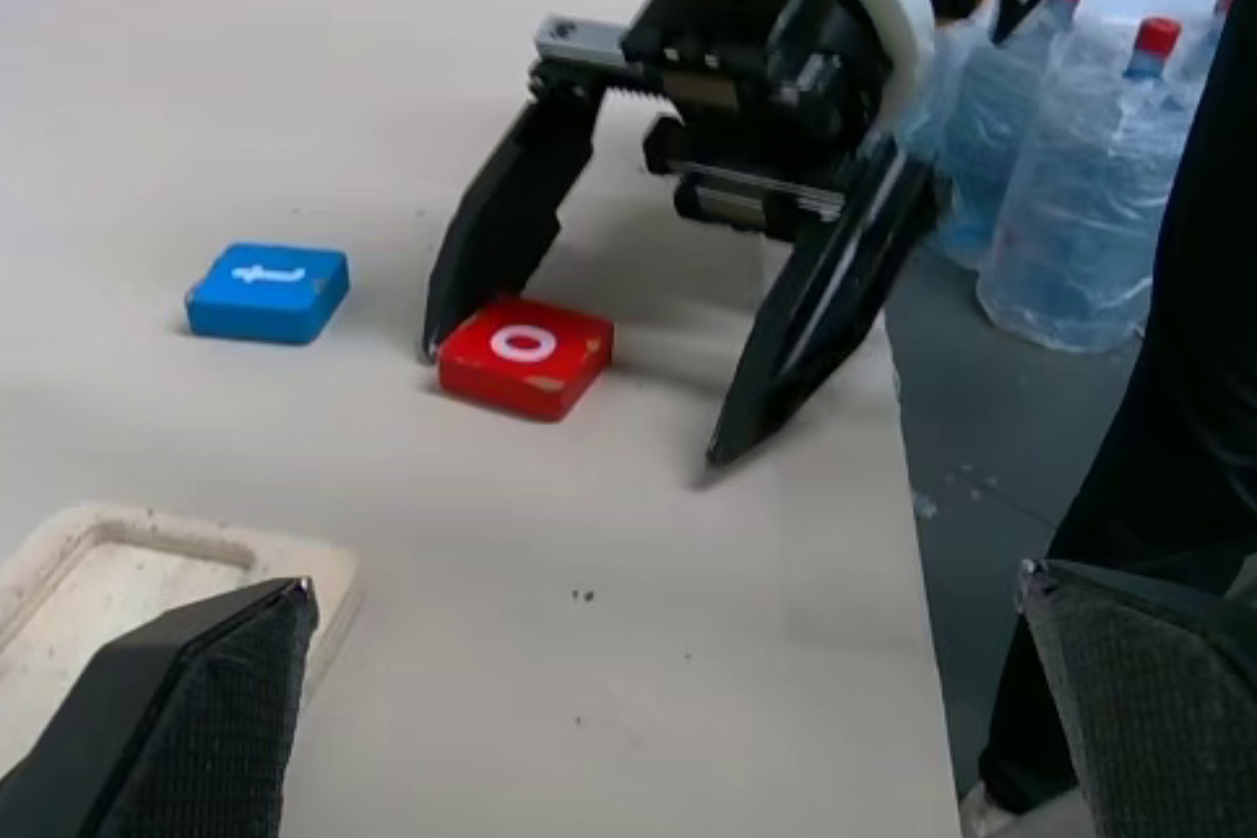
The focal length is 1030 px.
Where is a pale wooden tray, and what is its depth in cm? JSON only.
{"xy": [102, 568], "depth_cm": 18.5}
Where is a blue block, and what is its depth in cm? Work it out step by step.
Position in the image: (258, 290)
Edges: (197, 286), (342, 300)
Size in pixels = sqrt((342 - 197)^2 + (300 - 286)^2) = 146 px
Real size: about 3.4 cm
Depth = focal length * real size / size in pixels = 1030 * 3.4 / 146 = 24.0 cm
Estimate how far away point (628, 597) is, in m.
0.186
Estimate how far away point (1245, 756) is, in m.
0.070
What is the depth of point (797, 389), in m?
0.208
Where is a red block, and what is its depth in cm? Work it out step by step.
Position in the image: (524, 355)
Edges: (452, 337), (598, 376)
Size in pixels = sqrt((598 - 452)^2 + (376 - 337)^2) = 151 px
Real size: about 3.5 cm
Depth = focal length * real size / size in pixels = 1030 * 3.5 / 151 = 23.9 cm
